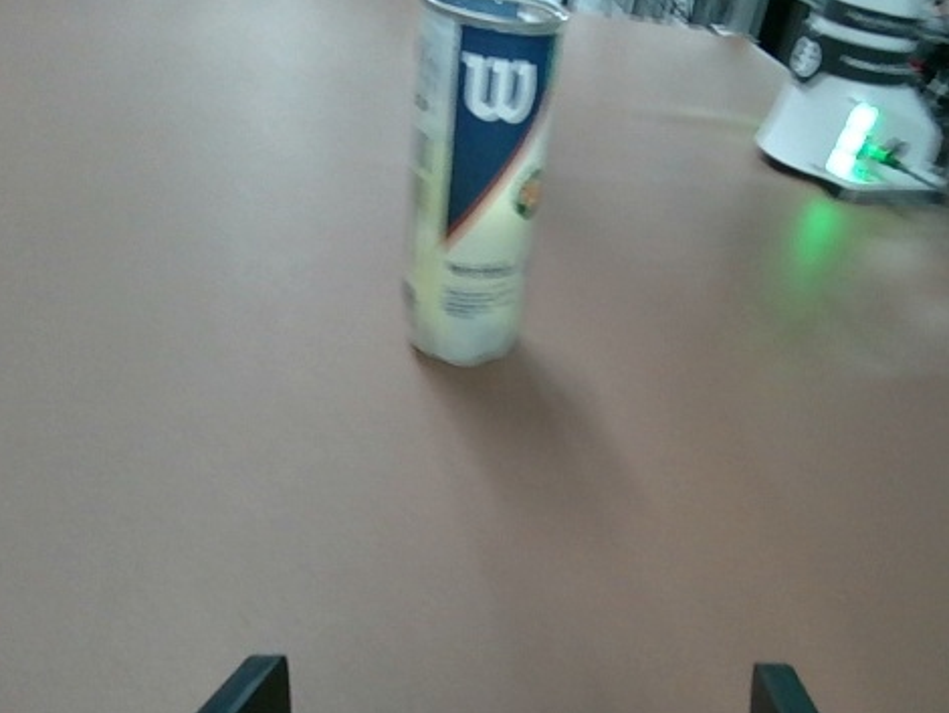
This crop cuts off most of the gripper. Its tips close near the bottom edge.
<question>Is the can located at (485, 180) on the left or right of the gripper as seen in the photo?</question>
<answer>Left, judging by the image.</answer>
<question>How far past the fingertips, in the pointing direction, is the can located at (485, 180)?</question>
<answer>27.2 centimetres ahead.</answer>
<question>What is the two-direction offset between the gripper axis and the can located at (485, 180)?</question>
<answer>It's 3.5 centimetres to the left and 16.2 centimetres up.</answer>
